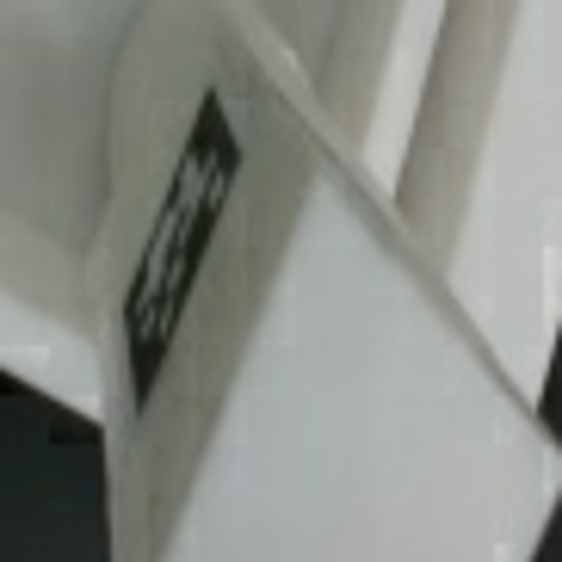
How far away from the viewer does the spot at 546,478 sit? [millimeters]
93 millimeters.

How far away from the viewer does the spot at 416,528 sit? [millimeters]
92 millimeters.

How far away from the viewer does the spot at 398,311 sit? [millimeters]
87 millimeters.

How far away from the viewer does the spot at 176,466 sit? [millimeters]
91 millimeters.

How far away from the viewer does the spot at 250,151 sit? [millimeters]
102 millimeters.

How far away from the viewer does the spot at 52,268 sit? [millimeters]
159 millimeters.

